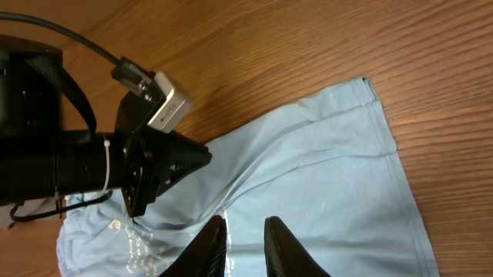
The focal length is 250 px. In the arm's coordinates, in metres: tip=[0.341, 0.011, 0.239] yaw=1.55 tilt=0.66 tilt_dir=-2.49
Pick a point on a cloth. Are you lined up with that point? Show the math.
Cloth: at (305, 168)
Going straight down, the gripper lands at: (330, 178)
Error right in the image ≈ -0.031 m
Error up in the image ≈ 0.012 m
Image right, in the arm's axes = (cos(yaw), sin(yaw)) = (cos(1.55), sin(1.55)) = (0.021, 1.000)
Image up, in the arm's axes = (-sin(yaw), cos(yaw)) = (-1.000, 0.021)
Move = error right × image right + error up × image up = -0.031 × (0.021, 1.000) + 0.012 × (-1.000, 0.021) = (-0.013, -0.031) m
Target = tip + move = (0.341, 0.011) + (-0.013, -0.031) = (0.328, -0.020) m
Distance to move = √((-0.013)² + (-0.031)²) = 0.034 m
Lined up (within 0.02 m)? 0.034 ≥ 0.02, so no
